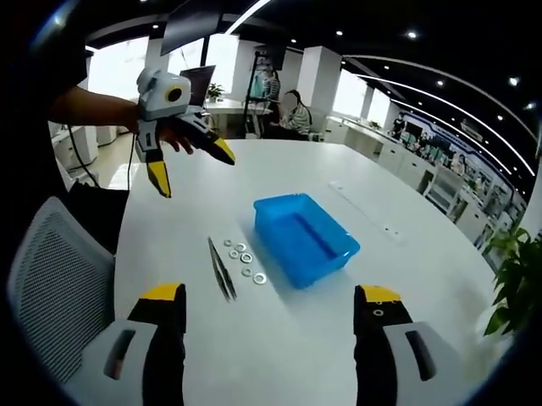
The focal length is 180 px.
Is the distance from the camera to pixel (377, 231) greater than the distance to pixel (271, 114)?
No.
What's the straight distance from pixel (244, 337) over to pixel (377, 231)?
I'd say 15in.
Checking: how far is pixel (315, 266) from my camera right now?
Approximately 11in.
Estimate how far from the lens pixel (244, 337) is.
I'd estimate 7in.
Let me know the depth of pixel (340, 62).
118in, roughly.
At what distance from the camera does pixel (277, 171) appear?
Its depth is about 22in.
